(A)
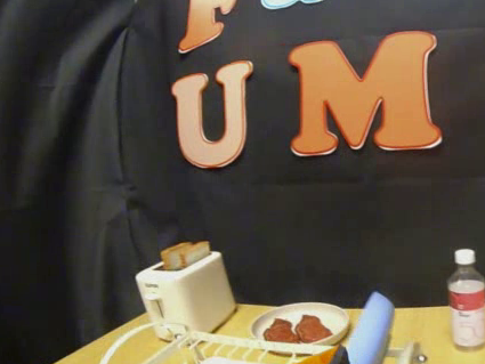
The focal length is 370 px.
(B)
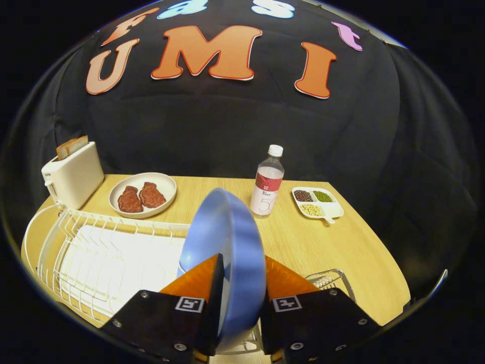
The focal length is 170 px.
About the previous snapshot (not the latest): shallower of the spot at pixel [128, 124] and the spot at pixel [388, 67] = the spot at pixel [388, 67]
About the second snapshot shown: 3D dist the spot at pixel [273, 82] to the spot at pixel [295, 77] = 8.6 cm
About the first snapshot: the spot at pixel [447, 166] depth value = 68.3 cm
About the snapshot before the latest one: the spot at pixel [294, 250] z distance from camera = 90.3 cm
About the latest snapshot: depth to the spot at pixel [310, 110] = 51.1 cm
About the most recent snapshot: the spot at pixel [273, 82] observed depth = 45.0 cm
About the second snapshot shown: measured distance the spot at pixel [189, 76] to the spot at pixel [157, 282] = 62.3 cm
